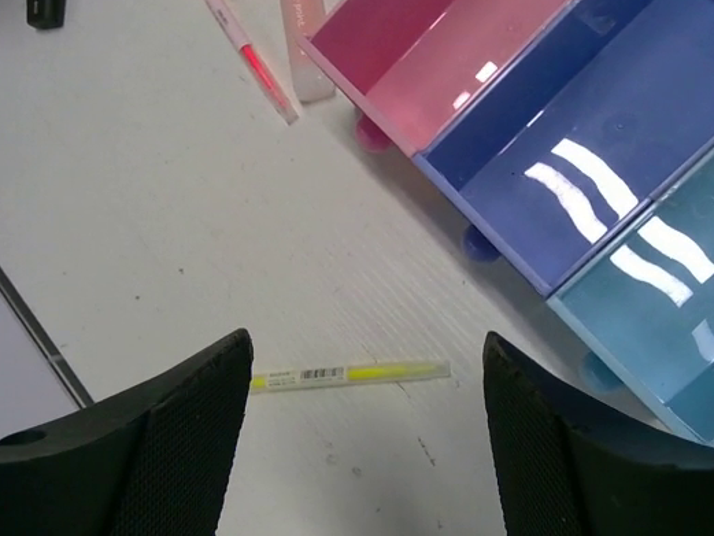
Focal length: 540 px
Identify the one closer to the camera: the pale-yellow pen or pixel 188,52. The pale-yellow pen
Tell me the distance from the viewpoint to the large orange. There isn't a large orange in this view.
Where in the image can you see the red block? I can't find the red block in this picture.
For the log: distance between pixel 188,173 and pixel 424,429? About 206 millimeters
